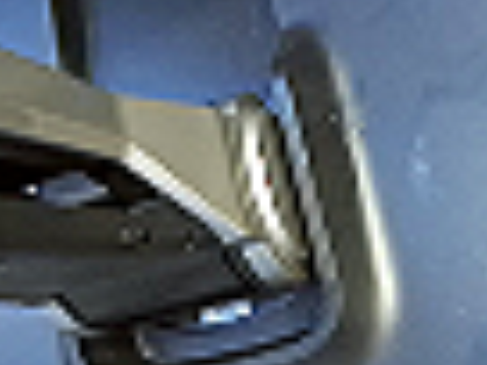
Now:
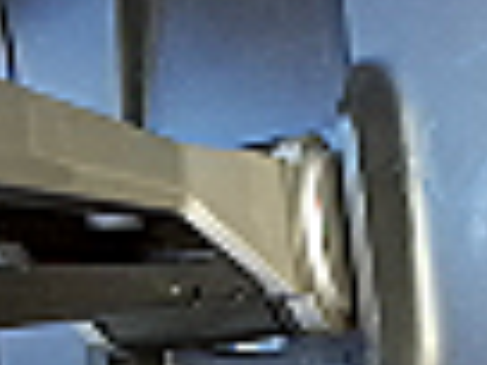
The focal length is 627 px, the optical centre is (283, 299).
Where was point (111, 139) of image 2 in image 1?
[47, 86]
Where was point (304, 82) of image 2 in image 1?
[236, 55]
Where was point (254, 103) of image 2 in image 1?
[193, 83]
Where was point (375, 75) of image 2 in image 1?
[304, 36]
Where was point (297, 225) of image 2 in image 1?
[242, 178]
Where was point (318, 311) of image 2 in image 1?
[275, 260]
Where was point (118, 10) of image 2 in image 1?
[51, 11]
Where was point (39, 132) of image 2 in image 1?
out of view
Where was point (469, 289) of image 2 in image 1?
[416, 225]
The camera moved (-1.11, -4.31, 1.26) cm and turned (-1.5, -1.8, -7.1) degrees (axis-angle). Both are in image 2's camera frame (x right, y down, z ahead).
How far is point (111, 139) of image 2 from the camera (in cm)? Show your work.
Same point in image 1: (47, 86)
Lens distortion: small
Without the rotation = (47, 86) rotated by (1.5, 1.8, 7.1) degrees = (96, 44)
Shift in y = 44 - 139 = -95 px
Pixels from centre = 44 - 299 = -255 px
Depth = (focal length * move down - pixels from centre * move ahead) / shift = (627 * (-4.31) - (-255) * 1.26) / (-95) = (-2702.37 - (-321.3)) / (-95) = -2381.07 / (-95) = 25.1 cm
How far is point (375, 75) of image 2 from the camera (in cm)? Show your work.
Same point in image 1: (304, 36)
Lens distortion: small
Without the rotation = (304, 36) rotated by (1.5, 1.8, 7.1) degrees = (358, 22)
Shift in y = 22 - 75 = -53 px
Pixels from centre = 22 - 299 = -277 px
Depth = (focal length * move down - pixels from centre * move ahead) / shift = (627 * (-4.31) - (-277) * 1.26) / (-53) = (-2702.37 - (-349.02)) / (-53) = -2353.35 / (-53) = 44.4 cm
